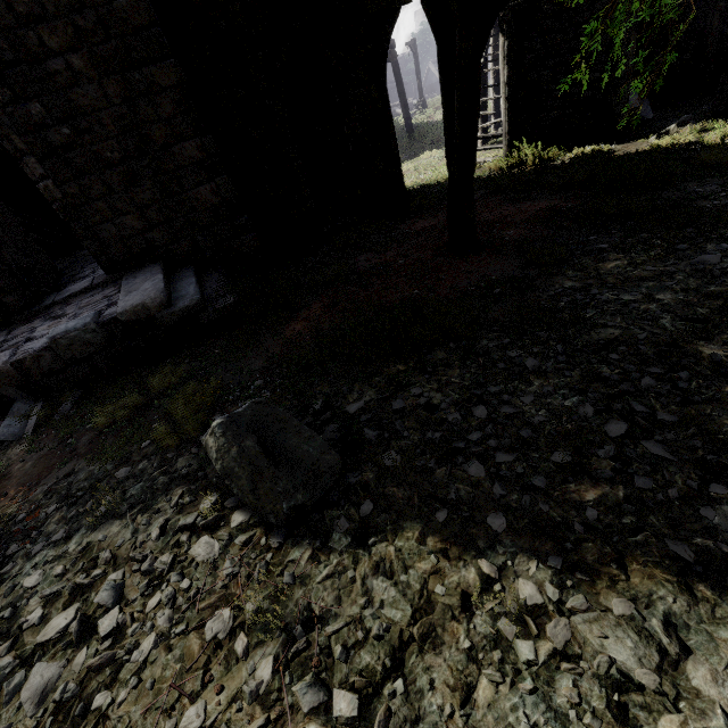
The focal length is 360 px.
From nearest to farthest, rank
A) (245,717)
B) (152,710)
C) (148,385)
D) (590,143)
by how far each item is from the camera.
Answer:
(245,717) → (152,710) → (148,385) → (590,143)

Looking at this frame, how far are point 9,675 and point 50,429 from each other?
3973mm

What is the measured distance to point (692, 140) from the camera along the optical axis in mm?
8391

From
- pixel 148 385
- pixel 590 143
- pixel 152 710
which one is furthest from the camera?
pixel 590 143

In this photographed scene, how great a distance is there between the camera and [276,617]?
2469 mm

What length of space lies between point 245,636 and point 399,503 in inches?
54.1

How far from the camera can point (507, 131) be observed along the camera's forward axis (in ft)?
36.7

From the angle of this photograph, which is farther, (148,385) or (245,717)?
(148,385)

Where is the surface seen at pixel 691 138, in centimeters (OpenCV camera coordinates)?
(752, -520, 838)

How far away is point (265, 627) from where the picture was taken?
243 cm

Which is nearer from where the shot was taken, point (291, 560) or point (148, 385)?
point (291, 560)

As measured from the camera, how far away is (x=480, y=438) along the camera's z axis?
3.23 metres

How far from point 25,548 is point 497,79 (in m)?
21.8

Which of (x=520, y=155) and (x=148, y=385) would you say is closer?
(x=148, y=385)

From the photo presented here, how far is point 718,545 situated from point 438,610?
1709 mm

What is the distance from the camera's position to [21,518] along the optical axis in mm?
4016

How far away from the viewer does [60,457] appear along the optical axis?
4875 millimetres

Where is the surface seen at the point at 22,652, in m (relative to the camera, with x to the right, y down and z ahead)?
(-2.58, 2.18, 2.75)

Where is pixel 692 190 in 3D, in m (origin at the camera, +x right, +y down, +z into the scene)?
(5.88, -3.11, 6.52)

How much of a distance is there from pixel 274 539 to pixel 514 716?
1.86 m

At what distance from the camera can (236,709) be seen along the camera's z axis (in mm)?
2092

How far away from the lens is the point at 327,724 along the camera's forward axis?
1.96 metres

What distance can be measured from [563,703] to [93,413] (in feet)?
20.8
